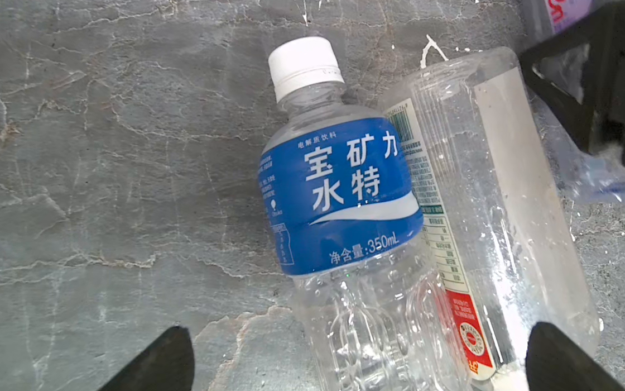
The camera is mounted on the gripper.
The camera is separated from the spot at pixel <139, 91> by 19 centimetres.
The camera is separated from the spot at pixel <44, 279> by 18 centimetres.
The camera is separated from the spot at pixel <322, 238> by 14 centimetres.
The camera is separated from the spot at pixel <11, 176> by 18 centimetres.
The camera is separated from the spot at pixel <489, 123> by 15 centimetres.
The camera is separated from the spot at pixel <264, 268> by 19 centimetres.
